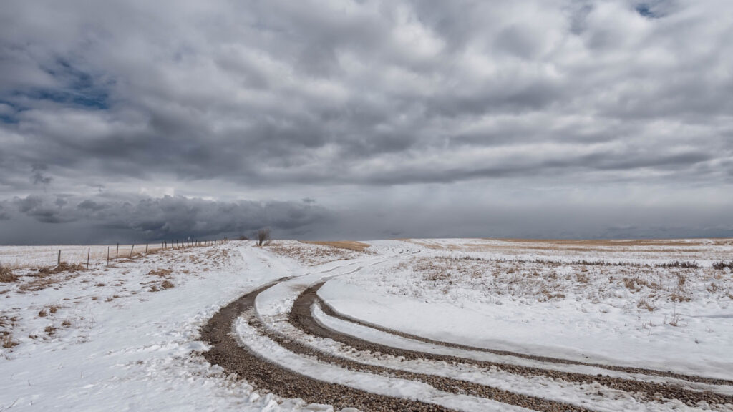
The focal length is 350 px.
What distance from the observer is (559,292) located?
19.2 m

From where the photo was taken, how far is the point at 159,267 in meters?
32.9

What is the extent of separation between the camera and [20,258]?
43312 mm

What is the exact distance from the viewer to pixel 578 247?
7588cm

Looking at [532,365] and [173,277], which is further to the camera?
[173,277]

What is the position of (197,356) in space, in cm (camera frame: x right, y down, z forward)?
(-491, 439, 1023)

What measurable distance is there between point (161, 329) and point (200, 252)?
41.1 meters

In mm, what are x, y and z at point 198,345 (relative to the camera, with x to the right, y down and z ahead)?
(-5313, 4430, 11117)

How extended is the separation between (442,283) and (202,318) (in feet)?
50.0

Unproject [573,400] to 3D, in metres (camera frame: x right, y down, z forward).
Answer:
(3.97, 3.73, 6.75)

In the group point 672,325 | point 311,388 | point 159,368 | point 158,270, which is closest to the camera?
point 311,388

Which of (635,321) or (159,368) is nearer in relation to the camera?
(159,368)

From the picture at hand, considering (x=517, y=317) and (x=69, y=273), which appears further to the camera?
(x=69, y=273)

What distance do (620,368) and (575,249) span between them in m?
66.8

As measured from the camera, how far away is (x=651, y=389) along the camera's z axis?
7191 mm

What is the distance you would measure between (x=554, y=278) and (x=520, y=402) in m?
18.5

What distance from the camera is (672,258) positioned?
3959cm

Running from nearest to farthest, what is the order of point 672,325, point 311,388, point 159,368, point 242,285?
point 311,388 → point 159,368 → point 672,325 → point 242,285

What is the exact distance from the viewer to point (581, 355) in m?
9.58

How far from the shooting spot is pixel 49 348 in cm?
1133

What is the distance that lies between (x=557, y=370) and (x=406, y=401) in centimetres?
409

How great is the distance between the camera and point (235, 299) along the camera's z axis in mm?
19750

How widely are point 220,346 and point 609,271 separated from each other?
24.8 metres
